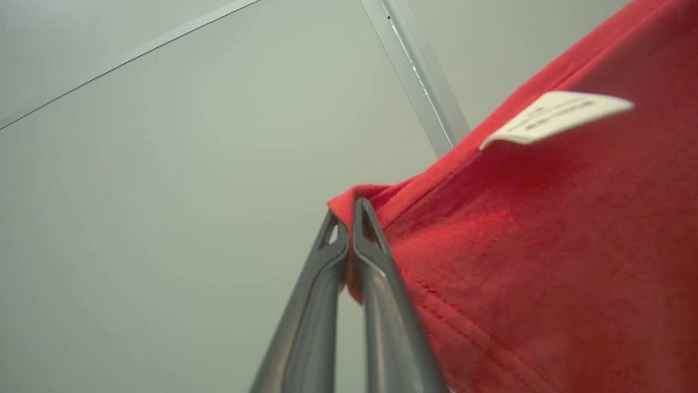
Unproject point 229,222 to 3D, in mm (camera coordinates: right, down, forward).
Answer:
(-221, 47, 522)

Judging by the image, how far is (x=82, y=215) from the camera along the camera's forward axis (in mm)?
483

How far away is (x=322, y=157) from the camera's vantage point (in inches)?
20.82

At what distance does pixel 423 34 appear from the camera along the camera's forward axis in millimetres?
528

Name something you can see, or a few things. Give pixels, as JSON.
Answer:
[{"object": "red cotton garment", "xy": [551, 271]}]

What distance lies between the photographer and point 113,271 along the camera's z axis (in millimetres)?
494

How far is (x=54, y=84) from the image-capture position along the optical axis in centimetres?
47.0

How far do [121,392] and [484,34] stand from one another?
94.1 centimetres

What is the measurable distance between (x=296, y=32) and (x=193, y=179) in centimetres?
33.9

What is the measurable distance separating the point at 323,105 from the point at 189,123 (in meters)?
0.257

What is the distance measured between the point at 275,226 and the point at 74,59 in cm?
48.2

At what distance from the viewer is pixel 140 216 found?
512mm

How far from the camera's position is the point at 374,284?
0.241ft

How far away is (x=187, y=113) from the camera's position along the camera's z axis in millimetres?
523

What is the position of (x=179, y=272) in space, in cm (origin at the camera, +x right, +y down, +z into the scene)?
(-31.3, 14.1, 51.3)
